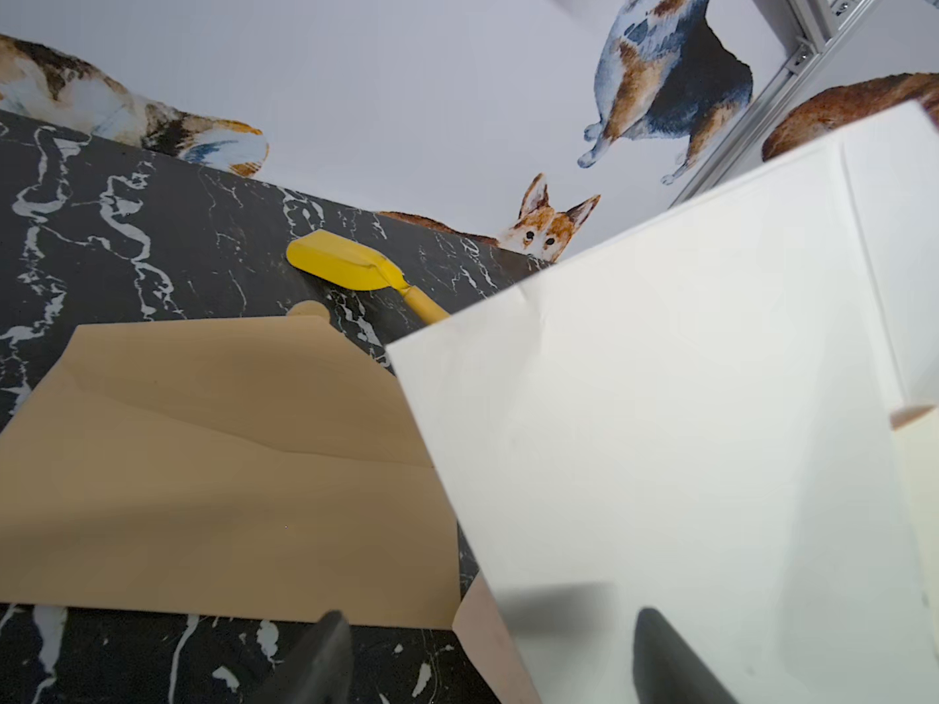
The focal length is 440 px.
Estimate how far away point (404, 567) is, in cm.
24.9
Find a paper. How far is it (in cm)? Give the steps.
Location: (660, 387)
Edges: (482, 567), (896, 466)
Span in the image = √((896 - 482)² + (567 - 466)²) = 426 px
Actual span ≈ 9.6 cm
Depth = focal length · actual span / span in the image = 440 · 9.6 / 426 = 9.9 cm
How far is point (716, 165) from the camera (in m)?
0.729
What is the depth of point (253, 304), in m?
0.314
